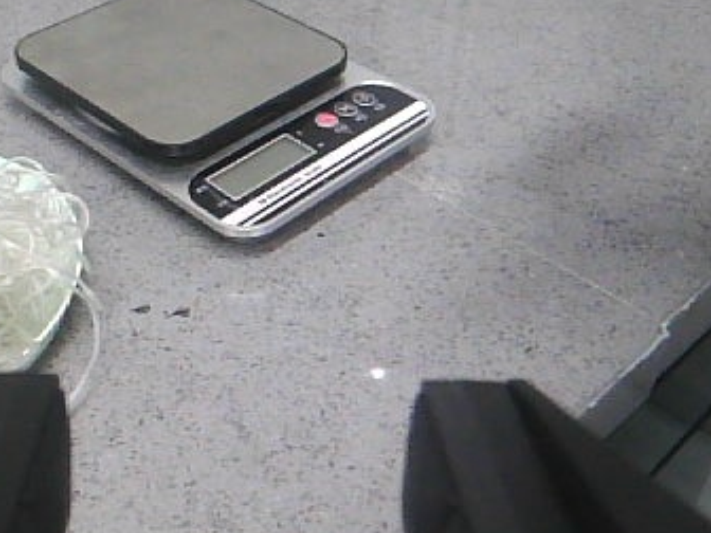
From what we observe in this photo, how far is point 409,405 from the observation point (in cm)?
41.0

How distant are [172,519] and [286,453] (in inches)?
1.94

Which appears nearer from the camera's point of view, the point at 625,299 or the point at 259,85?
the point at 625,299

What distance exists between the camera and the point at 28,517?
94 mm

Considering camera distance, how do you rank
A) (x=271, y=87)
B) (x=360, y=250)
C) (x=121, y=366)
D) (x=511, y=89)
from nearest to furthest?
1. (x=121, y=366)
2. (x=360, y=250)
3. (x=271, y=87)
4. (x=511, y=89)

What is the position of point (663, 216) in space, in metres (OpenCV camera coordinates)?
(0.144, -0.024, 0.508)

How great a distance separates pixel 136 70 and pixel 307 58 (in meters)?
0.090

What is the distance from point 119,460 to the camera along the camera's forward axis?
0.381 meters

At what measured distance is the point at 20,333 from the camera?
38.9cm

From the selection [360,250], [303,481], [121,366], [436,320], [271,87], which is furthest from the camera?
[271,87]

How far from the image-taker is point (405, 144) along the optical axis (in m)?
0.516

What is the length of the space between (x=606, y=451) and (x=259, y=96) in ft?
1.401

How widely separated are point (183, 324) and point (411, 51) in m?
0.261

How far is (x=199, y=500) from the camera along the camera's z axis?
371mm

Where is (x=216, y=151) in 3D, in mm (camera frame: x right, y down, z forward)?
(-66, -55, 490)

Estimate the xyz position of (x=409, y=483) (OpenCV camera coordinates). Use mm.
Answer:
(6, 23, 116)

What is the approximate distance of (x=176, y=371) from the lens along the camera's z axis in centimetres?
41.6

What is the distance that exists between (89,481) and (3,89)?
283mm

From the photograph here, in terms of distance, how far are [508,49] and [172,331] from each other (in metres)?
0.298

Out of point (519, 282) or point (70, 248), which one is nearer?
point (70, 248)

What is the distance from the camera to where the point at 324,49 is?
54.5cm

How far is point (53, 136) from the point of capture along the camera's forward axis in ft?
1.755

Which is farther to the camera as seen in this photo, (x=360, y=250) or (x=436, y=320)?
(x=360, y=250)
